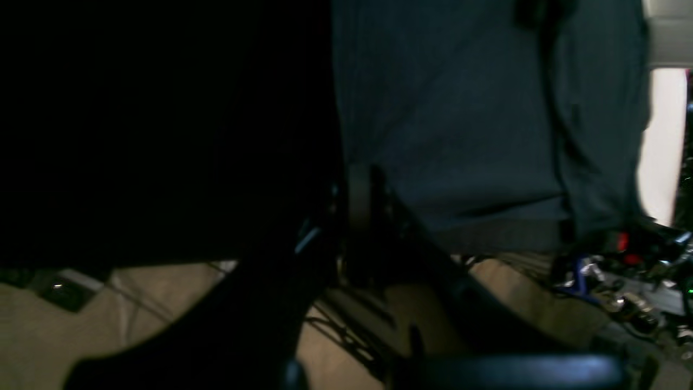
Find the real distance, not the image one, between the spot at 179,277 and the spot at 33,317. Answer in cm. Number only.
27.8
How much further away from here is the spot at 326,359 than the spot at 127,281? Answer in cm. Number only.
40.9
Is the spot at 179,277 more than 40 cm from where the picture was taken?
yes
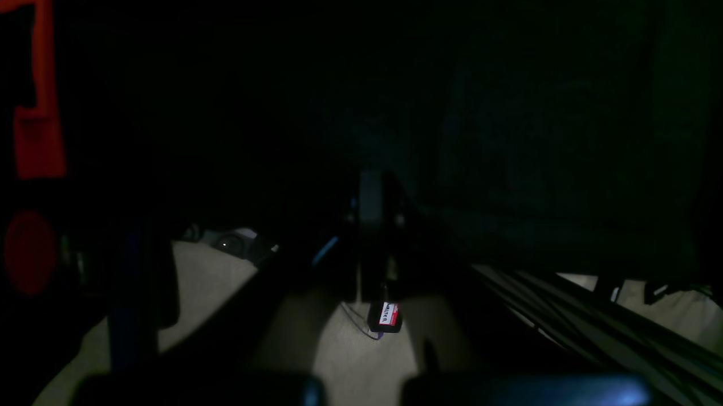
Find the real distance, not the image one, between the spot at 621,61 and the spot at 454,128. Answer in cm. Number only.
8.7
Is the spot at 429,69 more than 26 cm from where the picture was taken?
no
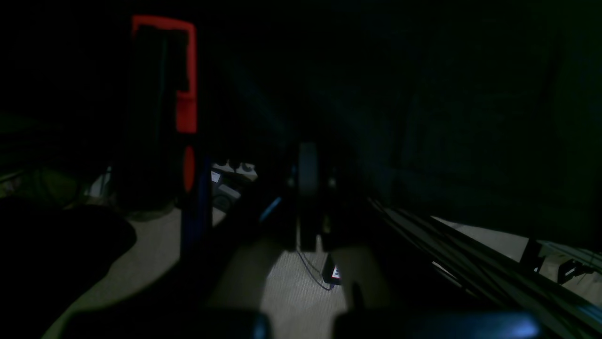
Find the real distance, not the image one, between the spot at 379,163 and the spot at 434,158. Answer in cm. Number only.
3.9
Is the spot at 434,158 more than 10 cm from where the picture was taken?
yes
